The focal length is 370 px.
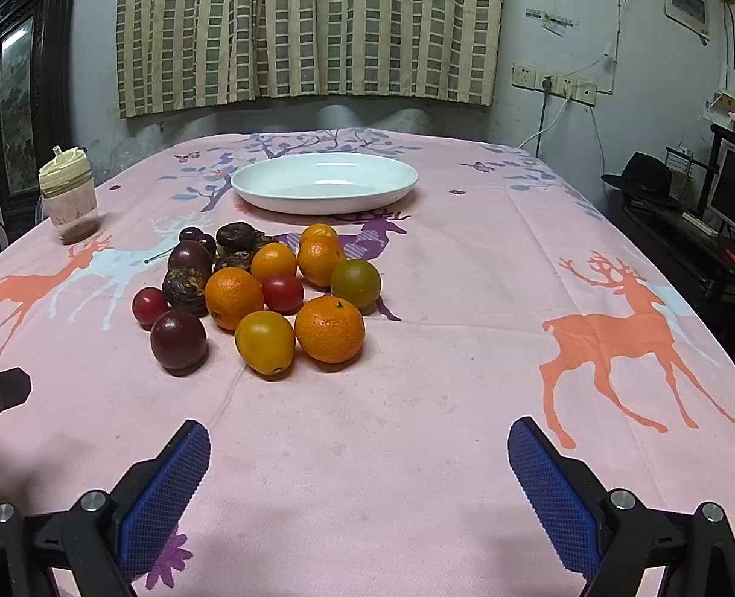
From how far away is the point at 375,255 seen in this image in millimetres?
353

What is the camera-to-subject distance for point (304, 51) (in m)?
0.998

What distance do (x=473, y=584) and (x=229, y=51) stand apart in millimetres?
1363

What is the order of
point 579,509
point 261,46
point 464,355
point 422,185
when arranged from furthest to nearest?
point 261,46 > point 422,185 > point 464,355 > point 579,509

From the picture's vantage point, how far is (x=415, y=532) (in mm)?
139

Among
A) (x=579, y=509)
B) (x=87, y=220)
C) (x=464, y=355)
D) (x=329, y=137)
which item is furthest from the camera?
(x=329, y=137)

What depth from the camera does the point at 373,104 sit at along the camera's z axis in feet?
3.938

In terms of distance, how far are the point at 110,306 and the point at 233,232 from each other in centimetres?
13.4

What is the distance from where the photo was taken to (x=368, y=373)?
0.737ft

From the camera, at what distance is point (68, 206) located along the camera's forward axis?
14.47 inches

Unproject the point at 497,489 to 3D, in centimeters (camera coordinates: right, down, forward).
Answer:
(6.4, 9.2, 15.7)

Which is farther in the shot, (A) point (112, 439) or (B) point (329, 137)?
(B) point (329, 137)

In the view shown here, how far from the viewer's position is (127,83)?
107.8 centimetres

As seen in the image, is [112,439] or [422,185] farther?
[422,185]

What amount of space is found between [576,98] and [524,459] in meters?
1.467

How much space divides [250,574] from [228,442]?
75 mm

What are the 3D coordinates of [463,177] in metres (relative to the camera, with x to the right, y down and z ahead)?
(0.162, -0.205, 0.594)

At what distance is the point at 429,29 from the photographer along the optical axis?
908 millimetres

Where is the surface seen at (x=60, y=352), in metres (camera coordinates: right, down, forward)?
(-0.249, 0.040, 0.224)

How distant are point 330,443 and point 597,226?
17.59 inches

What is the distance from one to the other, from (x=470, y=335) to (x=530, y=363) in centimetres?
4.8

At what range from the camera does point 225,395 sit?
0.669 ft

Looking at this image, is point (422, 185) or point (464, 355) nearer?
point (464, 355)
